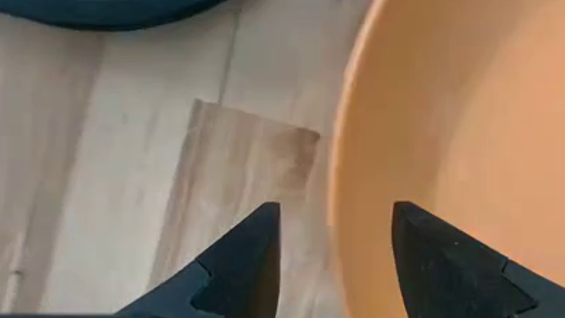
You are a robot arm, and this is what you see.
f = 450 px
<question>Work out how far the spot at (449,109) is from the camera's viewpoint.</question>
<answer>15 centimetres</answer>
<question>camera distance: the spot at (269,254) less than the spot at (536,238)? (yes/no)</question>
<answer>yes</answer>
<question>What's the distance between the spot at (297,266) and the spot at (536,238)?</question>
<answer>9 centimetres</answer>
